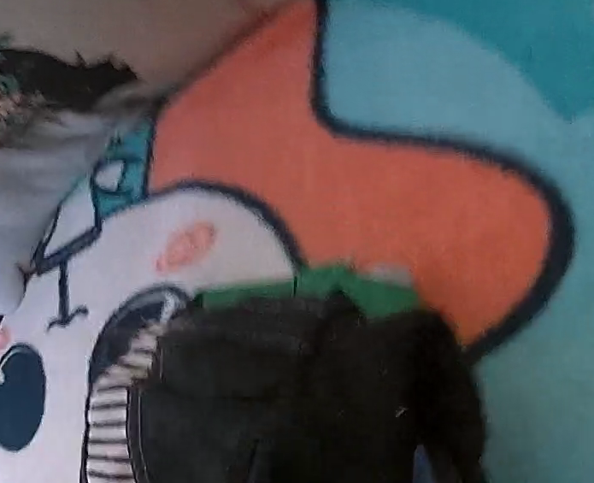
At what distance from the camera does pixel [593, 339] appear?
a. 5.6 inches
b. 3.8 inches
a
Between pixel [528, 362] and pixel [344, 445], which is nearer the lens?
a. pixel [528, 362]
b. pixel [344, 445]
b
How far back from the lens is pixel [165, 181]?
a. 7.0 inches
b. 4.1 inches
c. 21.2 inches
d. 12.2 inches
d
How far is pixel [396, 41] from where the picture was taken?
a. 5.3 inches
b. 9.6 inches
b
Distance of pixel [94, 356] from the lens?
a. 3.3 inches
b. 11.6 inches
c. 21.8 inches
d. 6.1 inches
b
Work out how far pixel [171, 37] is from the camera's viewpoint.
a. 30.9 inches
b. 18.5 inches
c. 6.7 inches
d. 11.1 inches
d
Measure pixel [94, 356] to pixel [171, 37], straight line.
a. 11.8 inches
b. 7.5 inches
b
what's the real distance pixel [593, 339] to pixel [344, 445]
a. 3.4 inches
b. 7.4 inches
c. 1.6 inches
a
